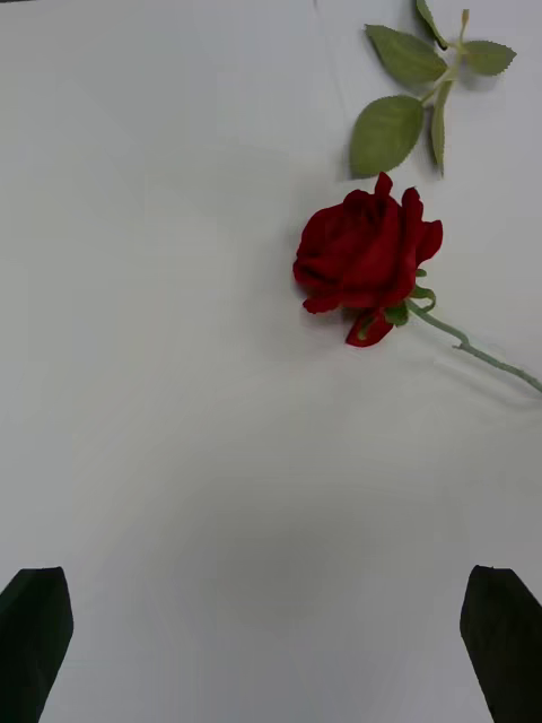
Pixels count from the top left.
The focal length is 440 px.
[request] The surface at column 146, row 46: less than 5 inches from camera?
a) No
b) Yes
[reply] a)
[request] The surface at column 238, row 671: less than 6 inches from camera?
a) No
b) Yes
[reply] a)
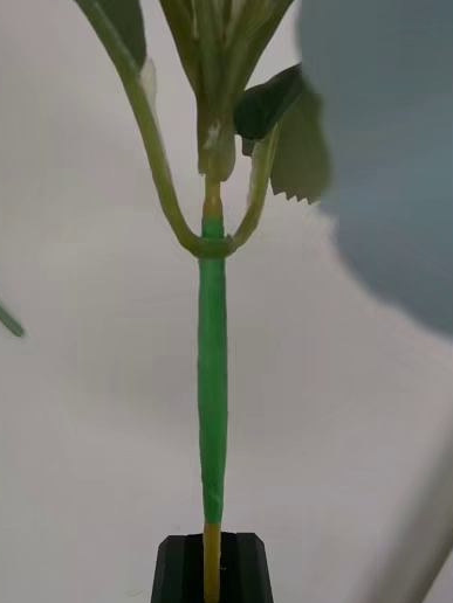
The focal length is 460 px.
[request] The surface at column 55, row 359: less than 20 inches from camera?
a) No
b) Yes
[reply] b)
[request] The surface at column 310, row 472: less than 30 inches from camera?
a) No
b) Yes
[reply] b)
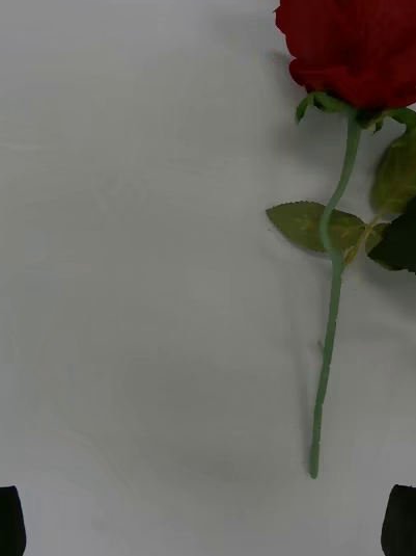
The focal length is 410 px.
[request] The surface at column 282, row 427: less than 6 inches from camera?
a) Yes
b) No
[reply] b)
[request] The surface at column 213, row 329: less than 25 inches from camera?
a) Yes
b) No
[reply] a)
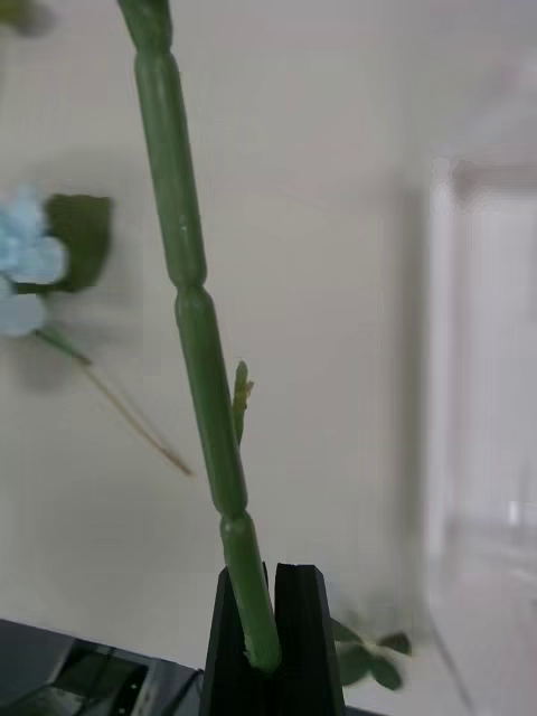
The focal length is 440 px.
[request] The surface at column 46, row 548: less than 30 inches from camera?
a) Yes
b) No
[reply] a)
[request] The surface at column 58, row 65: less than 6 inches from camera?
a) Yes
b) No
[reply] b)
